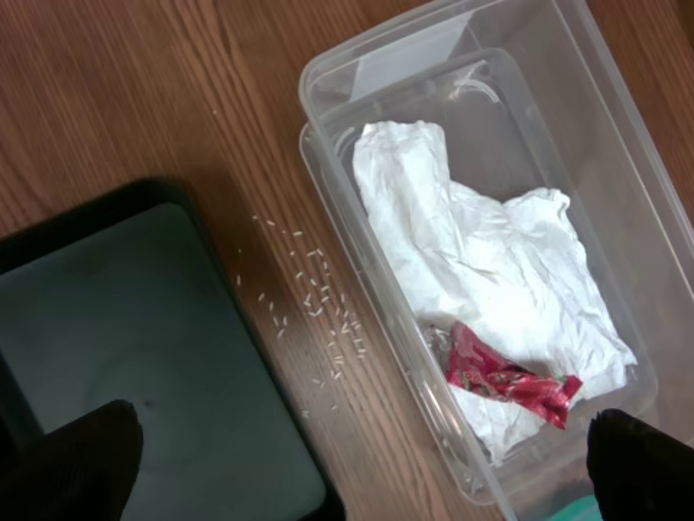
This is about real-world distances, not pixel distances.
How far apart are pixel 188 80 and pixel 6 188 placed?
0.480 ft

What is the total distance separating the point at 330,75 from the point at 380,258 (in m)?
0.11

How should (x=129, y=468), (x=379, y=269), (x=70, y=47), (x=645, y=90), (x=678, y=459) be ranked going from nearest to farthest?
(x=678, y=459) → (x=129, y=468) → (x=379, y=269) → (x=70, y=47) → (x=645, y=90)

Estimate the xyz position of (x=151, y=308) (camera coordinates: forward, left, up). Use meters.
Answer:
(0.339, 0.139, -0.034)

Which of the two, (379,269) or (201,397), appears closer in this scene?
(379,269)

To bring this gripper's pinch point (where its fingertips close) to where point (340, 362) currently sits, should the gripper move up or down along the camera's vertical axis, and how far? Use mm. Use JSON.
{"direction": "down", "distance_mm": 43}

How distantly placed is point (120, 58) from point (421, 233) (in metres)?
0.25

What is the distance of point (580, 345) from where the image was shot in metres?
0.35

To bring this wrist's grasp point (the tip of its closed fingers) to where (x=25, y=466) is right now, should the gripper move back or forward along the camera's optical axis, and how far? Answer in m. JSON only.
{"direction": "back", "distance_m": 0.028}

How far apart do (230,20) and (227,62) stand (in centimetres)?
3.3

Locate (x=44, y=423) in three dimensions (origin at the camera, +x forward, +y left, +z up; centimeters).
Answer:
(32.7, 20.7, -11.1)

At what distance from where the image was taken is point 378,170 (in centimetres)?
34.2

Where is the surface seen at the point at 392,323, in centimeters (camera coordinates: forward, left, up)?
(35.8, -3.5, -4.8)

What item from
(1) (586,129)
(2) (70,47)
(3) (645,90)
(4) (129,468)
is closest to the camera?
(4) (129,468)

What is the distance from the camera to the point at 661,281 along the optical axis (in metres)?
0.32

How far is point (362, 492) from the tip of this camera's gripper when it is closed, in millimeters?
294

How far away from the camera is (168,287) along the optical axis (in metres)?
0.34

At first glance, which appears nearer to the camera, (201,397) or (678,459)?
(678,459)

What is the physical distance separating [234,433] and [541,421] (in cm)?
23.3

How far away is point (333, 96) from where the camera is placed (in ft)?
1.00

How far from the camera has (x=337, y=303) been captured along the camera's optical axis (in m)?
0.36

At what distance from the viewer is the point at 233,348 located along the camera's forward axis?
34.4 centimetres

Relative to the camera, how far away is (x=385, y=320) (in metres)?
0.36

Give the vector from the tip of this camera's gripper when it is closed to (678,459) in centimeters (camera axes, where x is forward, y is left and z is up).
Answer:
(-2.6, -4.8, 0.3)

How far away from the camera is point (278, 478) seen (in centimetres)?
34.3

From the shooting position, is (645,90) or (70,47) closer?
(70,47)
